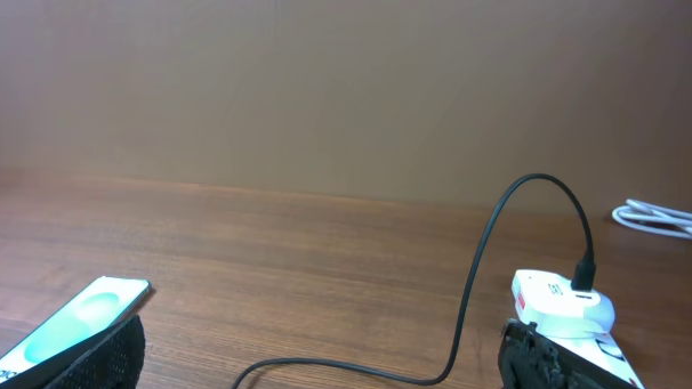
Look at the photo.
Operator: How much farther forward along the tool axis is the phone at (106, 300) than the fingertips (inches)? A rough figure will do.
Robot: Approx. 9 in.
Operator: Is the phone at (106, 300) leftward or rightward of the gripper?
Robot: That's left.
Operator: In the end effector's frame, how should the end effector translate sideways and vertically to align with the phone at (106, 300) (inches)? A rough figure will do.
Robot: Shift 9 in left and 7 in down.
